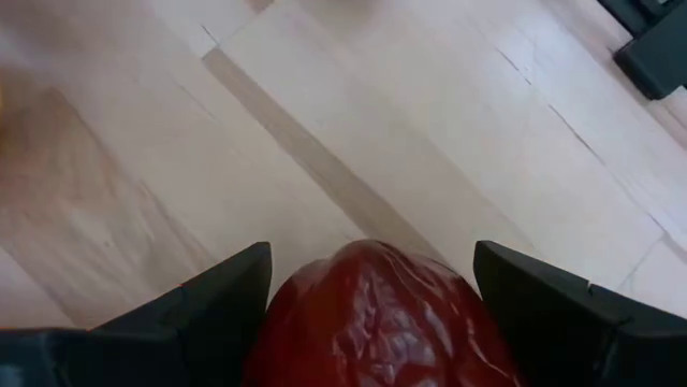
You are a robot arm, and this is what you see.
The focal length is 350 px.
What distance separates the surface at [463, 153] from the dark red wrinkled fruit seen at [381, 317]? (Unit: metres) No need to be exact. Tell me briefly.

0.08 m or so.

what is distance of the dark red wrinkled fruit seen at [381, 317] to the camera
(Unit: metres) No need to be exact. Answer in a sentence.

It's 0.07 m away.

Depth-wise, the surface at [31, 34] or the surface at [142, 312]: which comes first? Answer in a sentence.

That would be the surface at [142, 312].

